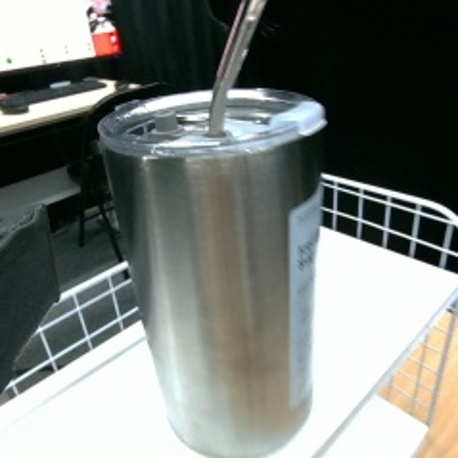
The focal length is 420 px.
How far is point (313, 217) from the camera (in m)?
0.16
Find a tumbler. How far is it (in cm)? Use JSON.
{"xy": [229, 276], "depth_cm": 14.8}
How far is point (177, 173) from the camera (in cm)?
13.0
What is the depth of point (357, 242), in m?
0.37
